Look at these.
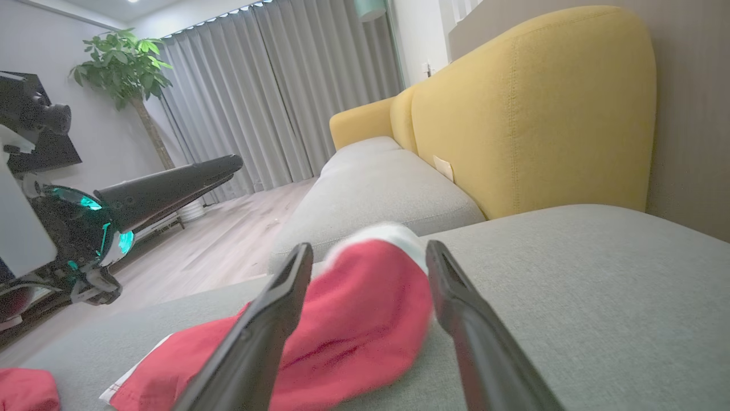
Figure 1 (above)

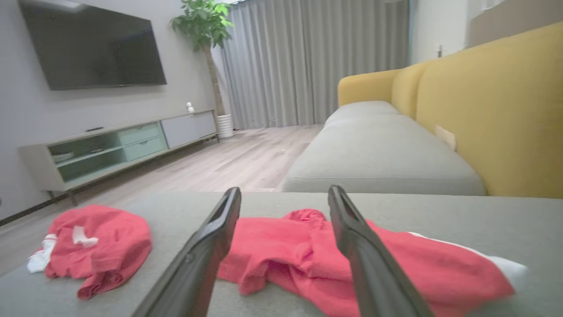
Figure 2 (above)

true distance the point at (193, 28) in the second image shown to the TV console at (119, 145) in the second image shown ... 2.07 meters
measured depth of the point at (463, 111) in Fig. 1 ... 0.71 meters
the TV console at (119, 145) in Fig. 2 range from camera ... 1.93 meters
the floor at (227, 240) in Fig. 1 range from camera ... 2.10 meters
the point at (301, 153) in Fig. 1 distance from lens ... 3.77 meters
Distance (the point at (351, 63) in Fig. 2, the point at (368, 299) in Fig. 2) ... 3.86 meters
